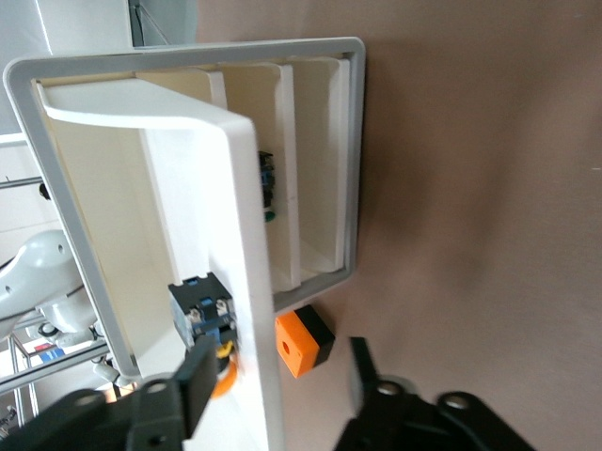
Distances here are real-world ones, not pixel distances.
> What is the Euclidean distance between the spot at pixel 113,110 and the spot at pixel 252,48? Tell me briefly.
Around 15.4 centimeters.
> What depth does the camera see the orange cube box at? Tell me briefly. Write "null" for anything that's not in the picture.
56.1 centimeters or so.
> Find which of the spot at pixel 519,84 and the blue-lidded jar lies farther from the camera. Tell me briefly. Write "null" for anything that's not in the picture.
null
> Does this frame include the open drawer?
yes
> Figure out whether the spot at pixel 77,192 or the spot at pixel 519,409 is nearer the camera. Tell me briefly.
The spot at pixel 77,192 is closest.
